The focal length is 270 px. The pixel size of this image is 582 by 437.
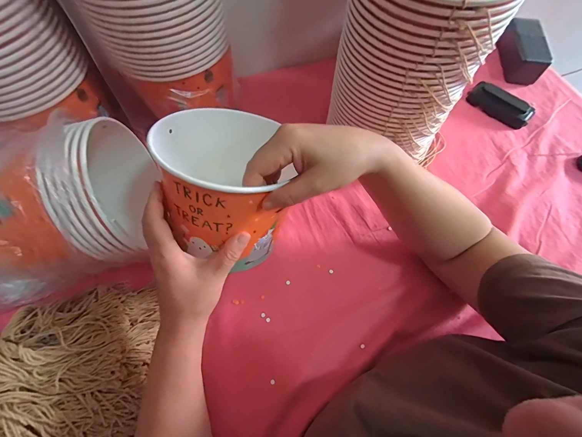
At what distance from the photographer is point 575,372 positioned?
0.637 ft

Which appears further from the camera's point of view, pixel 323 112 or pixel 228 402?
pixel 323 112

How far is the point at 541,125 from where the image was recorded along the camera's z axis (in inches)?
19.20

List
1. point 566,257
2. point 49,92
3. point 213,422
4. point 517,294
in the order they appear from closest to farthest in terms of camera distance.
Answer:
1. point 517,294
2. point 213,422
3. point 49,92
4. point 566,257

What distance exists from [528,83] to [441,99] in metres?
0.41

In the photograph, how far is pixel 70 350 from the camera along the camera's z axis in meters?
0.29

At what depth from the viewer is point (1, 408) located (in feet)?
0.87

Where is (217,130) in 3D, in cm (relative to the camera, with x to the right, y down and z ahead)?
(-8.7, -10.2, 32.1)

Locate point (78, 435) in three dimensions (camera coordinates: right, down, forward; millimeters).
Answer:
(-214, 218, 276)

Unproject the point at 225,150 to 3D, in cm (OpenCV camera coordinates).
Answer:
(-7.8, -8.2, 32.9)

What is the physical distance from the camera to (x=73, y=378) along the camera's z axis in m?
0.29

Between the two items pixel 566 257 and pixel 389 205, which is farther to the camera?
pixel 566 257

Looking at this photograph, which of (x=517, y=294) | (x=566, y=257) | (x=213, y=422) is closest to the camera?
(x=517, y=294)

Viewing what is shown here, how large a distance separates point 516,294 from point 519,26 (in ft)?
1.83

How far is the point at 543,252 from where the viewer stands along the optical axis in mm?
390

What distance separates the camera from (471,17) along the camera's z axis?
229mm

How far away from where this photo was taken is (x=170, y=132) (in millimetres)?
301

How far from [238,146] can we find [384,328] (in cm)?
28.9

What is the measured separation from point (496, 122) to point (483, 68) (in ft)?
0.45

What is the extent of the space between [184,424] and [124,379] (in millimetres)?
106

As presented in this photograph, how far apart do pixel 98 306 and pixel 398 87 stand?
0.43m

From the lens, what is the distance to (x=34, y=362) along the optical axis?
278 millimetres

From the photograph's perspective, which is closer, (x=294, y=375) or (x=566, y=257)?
(x=294, y=375)
